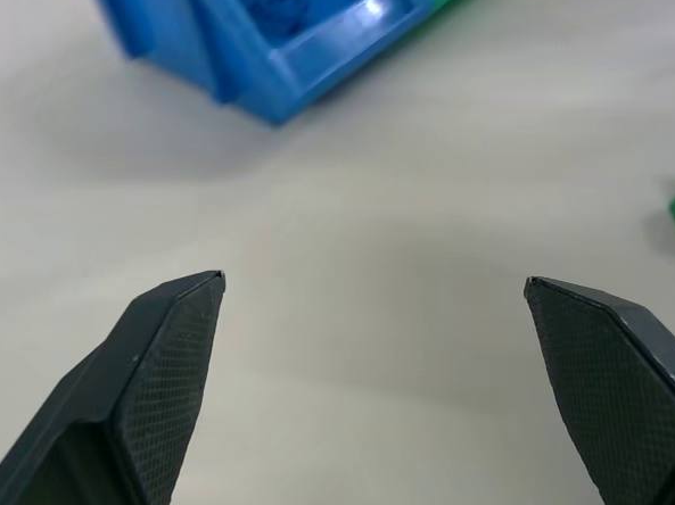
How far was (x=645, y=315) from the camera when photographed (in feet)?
0.233

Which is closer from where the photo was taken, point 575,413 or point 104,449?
point 104,449

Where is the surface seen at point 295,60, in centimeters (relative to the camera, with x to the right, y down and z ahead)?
(-2.0, -8.9, 21.0)

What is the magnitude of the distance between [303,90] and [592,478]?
7.37 inches

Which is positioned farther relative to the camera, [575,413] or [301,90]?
[301,90]

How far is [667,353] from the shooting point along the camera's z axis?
0.063m

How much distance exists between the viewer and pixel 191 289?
0.082m

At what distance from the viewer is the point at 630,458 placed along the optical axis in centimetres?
6.5

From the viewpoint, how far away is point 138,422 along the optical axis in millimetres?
61

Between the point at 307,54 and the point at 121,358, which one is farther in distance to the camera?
the point at 307,54

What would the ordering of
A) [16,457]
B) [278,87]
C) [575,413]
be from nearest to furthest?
1. [16,457]
2. [575,413]
3. [278,87]

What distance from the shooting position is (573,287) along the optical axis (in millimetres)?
89

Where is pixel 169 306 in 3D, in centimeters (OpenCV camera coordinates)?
(-2.7, 0.9, 7.3)

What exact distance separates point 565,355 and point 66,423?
0.268 feet

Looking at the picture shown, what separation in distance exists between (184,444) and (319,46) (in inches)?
7.65

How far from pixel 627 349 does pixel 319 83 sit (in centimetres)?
18.4

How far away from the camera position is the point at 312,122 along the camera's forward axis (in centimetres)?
23.9

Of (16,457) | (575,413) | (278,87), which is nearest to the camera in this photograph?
(16,457)

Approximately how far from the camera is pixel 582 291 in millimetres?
84

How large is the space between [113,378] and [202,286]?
0.028 m

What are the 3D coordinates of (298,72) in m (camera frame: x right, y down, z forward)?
(-0.018, -0.084, 0.210)

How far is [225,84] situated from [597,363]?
21.6 cm

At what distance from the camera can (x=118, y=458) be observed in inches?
2.30
